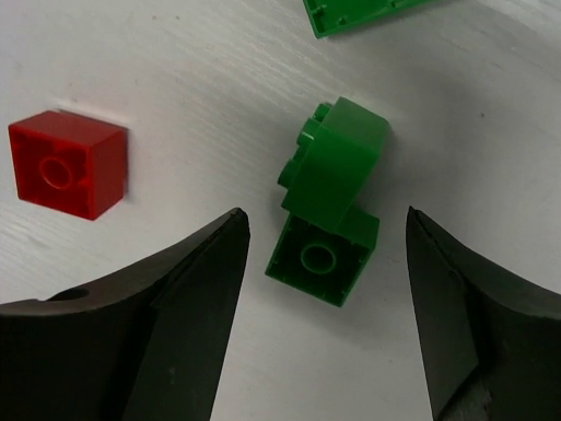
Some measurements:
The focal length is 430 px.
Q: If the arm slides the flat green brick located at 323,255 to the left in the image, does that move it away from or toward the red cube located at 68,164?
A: toward
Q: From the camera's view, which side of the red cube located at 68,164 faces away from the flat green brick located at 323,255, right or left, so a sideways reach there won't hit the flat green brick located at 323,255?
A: left
